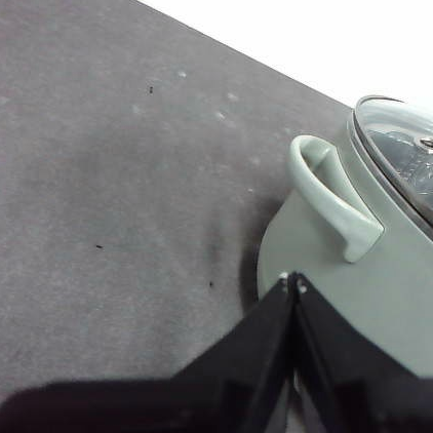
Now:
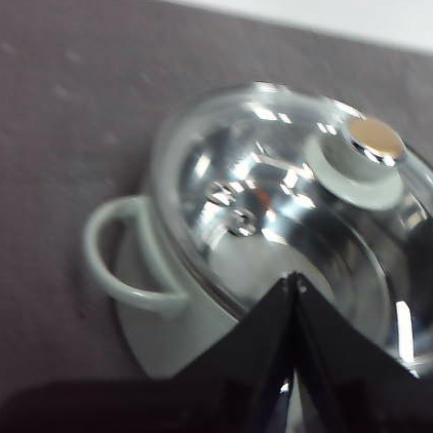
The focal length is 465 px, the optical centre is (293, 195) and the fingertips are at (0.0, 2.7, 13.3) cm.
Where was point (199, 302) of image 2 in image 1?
[400, 233]
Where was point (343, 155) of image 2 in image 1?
out of view
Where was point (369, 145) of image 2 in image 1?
out of view
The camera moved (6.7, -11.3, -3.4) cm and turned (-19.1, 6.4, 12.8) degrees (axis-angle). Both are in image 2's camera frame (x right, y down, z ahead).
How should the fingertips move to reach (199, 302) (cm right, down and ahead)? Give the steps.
In image 1: (400, 233)
Lens distortion: small
Corrected for the turn = (400, 233) rotated by (19.1, -6.4, -12.8) degrees = (337, 58)
Parallax in y = 58 - 302 = -244 px
Pixels from centre = 58 - 195 = -137 px
Depth = (focal length · move down - pixels from centre · move ahead) / parallax = (465 · (-11.3) - (-137) · (-3.4)) / (-244) = (-5254.5 - 465.8) / (-244) = -5720.3 / (-244) = 23.4 cm
Right of the camera = (x - centre x) · depth / focal length = (199 - 293) · 23.4 / 465 = -4.7 cm
Down from the camera = (y - centre y) · depth / focal length = (302 - 195) · 23.4 / 465 = 5.4 cm
Offset = (right, down, depth) - fingertips = (-4.7, 5.4, 23.4) - (0.0, 2.7, 13.3) = (-4.7, 2.7, 10.1) cm
Between the fingers? no
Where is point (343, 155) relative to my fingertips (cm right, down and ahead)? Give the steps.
In image 1: out of view, so can't triangulate
Estimated depth ≈ 27.7 cm
Right of the camera = (x - centre x) · depth / focal length = (343 - 293) · 27.7 / 465 = 3.0 cm
Down from the camera = (y - centre y) · depth / focal length = (155 - 195) · 27.7 / 465 = -2.4 cm
Offset = (right, down, depth) - fingertips = (3.0, -2.4, 27.7) - (0.0, 2.7, 13.3) = (3.0, -5.1, 14.4) cm
Between the fingers? no
